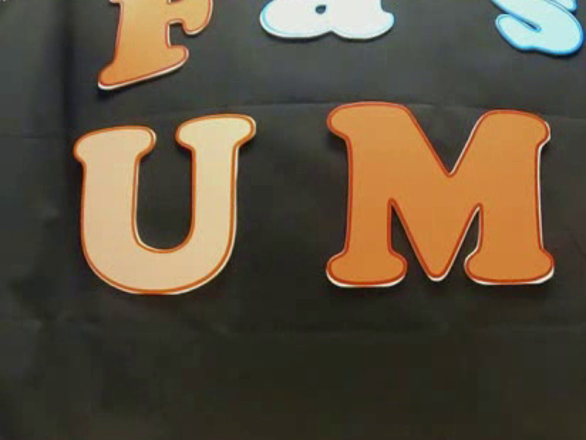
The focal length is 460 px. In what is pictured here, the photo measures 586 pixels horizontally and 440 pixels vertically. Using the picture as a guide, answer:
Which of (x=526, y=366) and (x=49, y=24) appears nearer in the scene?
(x=526, y=366)

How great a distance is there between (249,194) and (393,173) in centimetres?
17.1

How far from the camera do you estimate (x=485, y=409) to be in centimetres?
49.3

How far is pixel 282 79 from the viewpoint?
555 mm

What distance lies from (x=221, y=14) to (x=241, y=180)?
0.928 ft

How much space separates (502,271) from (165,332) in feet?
1.369

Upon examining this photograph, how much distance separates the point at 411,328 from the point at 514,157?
0.276 meters

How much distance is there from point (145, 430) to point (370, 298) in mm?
346

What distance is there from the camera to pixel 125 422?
1.654 ft

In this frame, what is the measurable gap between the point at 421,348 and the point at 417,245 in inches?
5.50

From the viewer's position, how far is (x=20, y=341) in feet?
1.696

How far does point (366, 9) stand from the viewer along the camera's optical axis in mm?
569

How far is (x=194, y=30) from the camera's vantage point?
576 millimetres

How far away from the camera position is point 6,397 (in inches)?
19.97

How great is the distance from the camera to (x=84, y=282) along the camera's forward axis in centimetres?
53.0

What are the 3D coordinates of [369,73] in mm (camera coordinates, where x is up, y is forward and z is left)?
(216, 553, -92)

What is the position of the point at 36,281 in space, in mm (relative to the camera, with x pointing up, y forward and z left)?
(-79, 529, 341)

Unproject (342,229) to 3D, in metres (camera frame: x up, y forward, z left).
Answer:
(-0.013, 0.524, -0.056)

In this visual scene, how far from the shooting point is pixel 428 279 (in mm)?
512
